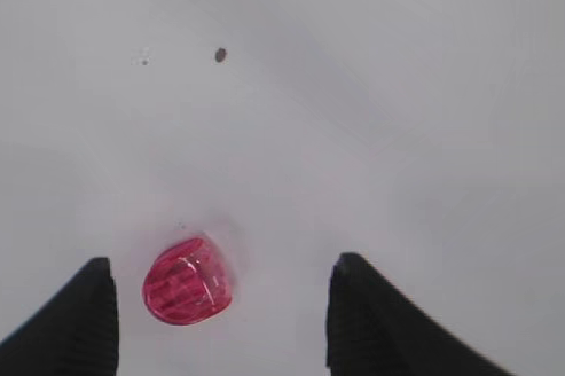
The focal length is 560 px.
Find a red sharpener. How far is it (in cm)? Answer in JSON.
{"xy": [188, 282], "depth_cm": 27.6}
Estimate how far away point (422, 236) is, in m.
0.278
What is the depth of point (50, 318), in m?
0.091
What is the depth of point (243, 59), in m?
0.272
